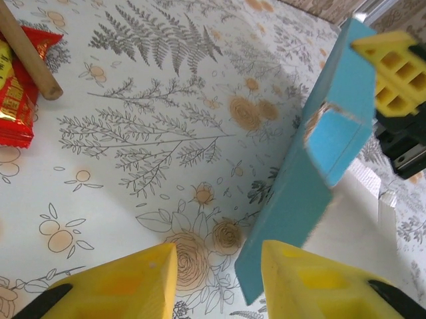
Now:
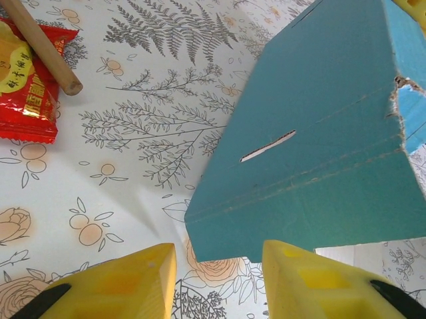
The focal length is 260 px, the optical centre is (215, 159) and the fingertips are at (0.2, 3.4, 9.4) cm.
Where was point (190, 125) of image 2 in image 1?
[169, 135]
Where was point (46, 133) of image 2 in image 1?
[22, 137]
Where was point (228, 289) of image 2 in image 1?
[196, 299]
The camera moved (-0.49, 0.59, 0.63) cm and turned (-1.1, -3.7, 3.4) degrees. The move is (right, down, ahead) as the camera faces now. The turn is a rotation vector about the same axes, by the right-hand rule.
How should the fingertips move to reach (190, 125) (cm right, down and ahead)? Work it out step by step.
Match in image 1: (169, 135)
Lens distortion: small
Corrected for the turn = (169, 135) rotated by (1.1, 3.7, -3.4) degrees = (185, 132)
Parallax in y = 132 - 125 = 7 px, too small to triangulate
Depth ≈ 21.7 cm
Right of the camera = (x - centre x) · depth / focal length = (190 - 215) · 21.7 / 260 = -2.1 cm
Down from the camera = (y - centre y) · depth / focal length = (125 - 159) · 21.7 / 260 = -2.8 cm
Offset = (right, down, depth) - fingertips = (-2.1, -2.8, 21.7) - (0.2, 3.4, 9.4) = (-2.3, -6.2, 12.3) cm
Between the fingers? no
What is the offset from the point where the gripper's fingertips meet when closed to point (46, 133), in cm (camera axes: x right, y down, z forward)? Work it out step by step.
Match in image 1: (22, 137)
Lens distortion: small
Corrected for the turn = (22, 137) rotated by (1.1, 3.7, -3.4) degrees = (46, 144)
Parallax in y = 144 - 133 = 11 px
Pixels from centre = 144 - 159 = -15 px
Depth = (focal length · move down - pixels from centre · move ahead) / parallax = (260 · 0.59 - (-15) · 0.63) / 11 = (153.4 - (-9.45)) / 11 = 162.85 / 11 = 14.8 cm
Right of the camera = (x - centre x) · depth / focal length = (46 - 215) · 14.8 / 260 = -9.6 cm
Down from the camera = (y - centre y) · depth / focal length = (133 - 159) · 14.8 / 260 = -1.5 cm
Offset = (right, down, depth) - fingertips = (-9.6, -1.5, 14.8) - (0.2, 3.4, 9.4) = (-9.8, -4.9, 5.4) cm
Between the fingers? no
